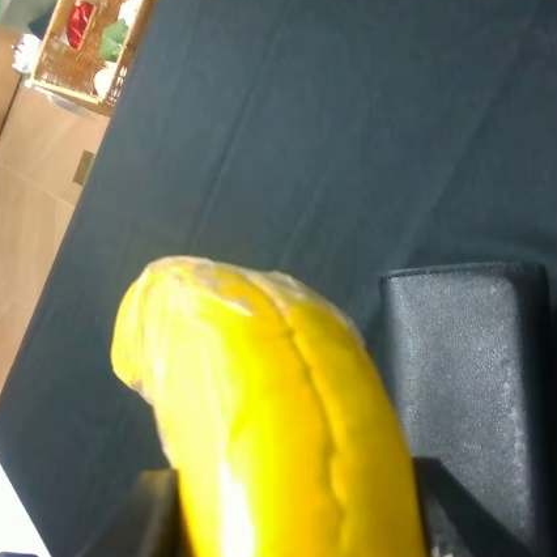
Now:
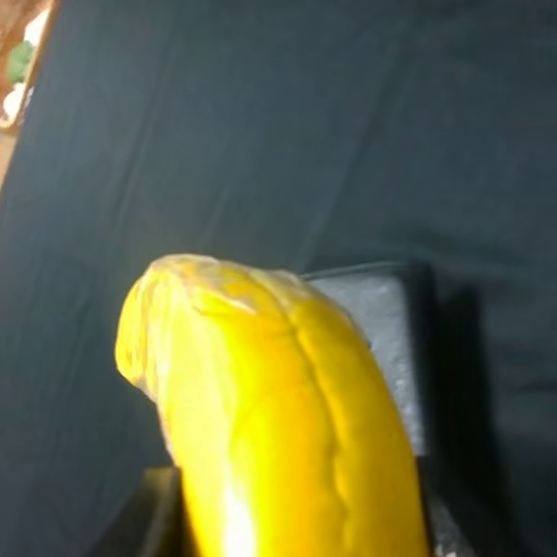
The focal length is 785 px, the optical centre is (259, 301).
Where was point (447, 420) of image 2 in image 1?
[550, 428]
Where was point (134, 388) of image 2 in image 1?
hidden
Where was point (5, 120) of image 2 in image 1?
[94, 97]
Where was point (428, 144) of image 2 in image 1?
[548, 144]
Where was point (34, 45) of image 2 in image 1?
[129, 24]
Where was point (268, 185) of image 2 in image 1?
[371, 175]
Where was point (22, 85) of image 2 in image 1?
[114, 64]
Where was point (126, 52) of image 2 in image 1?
[230, 34]
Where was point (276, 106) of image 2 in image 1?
[385, 96]
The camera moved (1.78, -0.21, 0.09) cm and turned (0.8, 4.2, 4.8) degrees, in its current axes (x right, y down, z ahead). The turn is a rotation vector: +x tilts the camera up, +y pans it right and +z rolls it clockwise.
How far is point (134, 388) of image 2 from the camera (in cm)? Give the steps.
In image 1: hidden, so can't triangulate
Depth by eye ≈ 47.6 cm
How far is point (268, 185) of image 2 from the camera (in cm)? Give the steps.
In image 1: (371, 175)
Lens distortion: small
Corrected for the turn = (371, 175) rotated by (-0.8, -4.2, -4.8) degrees = (302, 181)
Disparity in x = 302 − 268 = 34 px
Pixels from centre = 302 − 259 = 43 px
Depth = (focal length × move right − pixels from centre × move ahead) ÷ disparity = (785 × 1.78 − 43 × 0.09) ÷ 34 = (1397.3 − 3.87) ÷ 34 = 1393.43 ÷ 34 = 41.0 cm
